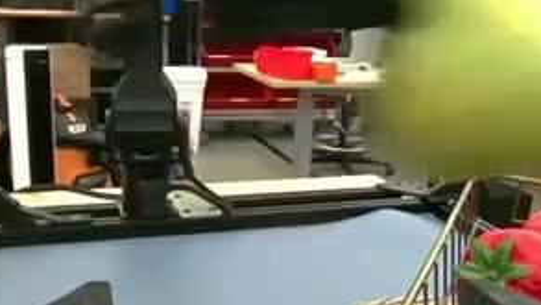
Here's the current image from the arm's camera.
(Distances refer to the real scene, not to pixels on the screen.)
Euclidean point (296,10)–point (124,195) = 0.48 meters
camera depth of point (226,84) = 3.88 meters
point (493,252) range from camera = 0.34 meters
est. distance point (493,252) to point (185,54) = 3.60 meters
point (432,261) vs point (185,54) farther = point (185,54)
